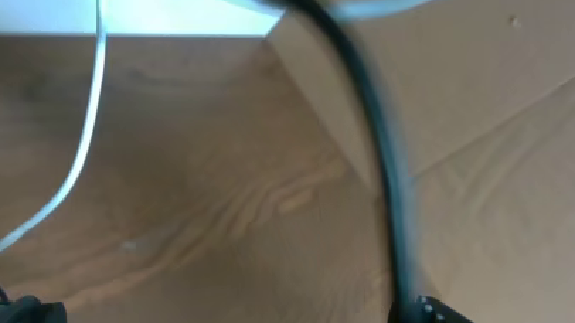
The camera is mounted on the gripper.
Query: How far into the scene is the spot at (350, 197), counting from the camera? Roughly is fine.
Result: 87cm
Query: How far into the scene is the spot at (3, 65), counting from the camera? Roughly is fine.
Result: 50cm
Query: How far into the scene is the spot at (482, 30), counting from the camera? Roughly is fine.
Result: 75cm
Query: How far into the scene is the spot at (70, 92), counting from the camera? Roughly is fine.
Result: 55cm
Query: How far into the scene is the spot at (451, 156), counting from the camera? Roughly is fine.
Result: 82cm
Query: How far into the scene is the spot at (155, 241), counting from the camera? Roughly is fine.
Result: 52cm
